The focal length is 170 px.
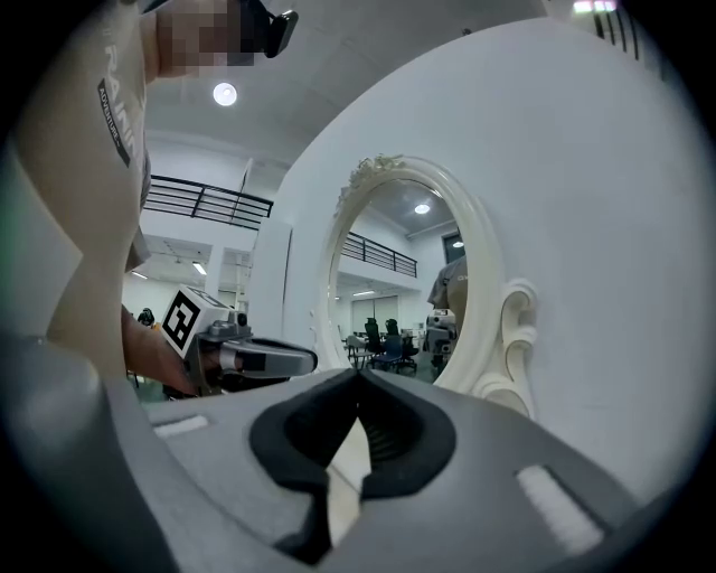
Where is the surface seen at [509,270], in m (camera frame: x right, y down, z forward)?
(0.219, -0.020, 0.198)

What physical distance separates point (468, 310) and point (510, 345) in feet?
0.270

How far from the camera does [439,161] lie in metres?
0.312

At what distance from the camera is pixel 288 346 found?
0.620 ft

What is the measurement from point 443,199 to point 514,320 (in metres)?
0.253

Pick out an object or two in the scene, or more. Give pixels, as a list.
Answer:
- mirror (402, 292)

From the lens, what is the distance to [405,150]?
1.281 feet

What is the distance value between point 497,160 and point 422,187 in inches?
7.00

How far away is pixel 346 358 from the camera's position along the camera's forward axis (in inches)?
20.12

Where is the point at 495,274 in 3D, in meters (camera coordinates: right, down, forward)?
(0.200, -0.013, 0.210)

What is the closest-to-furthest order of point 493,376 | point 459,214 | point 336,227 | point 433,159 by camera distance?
point 493,376, point 459,214, point 433,159, point 336,227

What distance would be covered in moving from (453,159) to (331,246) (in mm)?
468

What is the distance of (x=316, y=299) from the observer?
0.614m

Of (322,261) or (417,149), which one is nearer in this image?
(417,149)

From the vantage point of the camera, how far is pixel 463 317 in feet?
0.832

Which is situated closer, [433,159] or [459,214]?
[459,214]

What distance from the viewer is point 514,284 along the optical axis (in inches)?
7.34

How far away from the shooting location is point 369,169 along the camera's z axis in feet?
1.473
